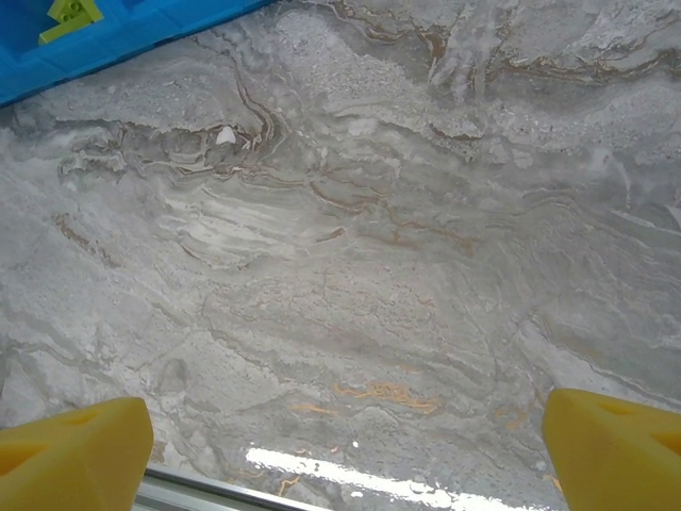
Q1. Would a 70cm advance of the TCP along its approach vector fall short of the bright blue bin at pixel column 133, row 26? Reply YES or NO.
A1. NO

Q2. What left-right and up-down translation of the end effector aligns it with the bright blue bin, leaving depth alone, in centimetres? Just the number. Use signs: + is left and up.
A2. [+19.6, +10.3]

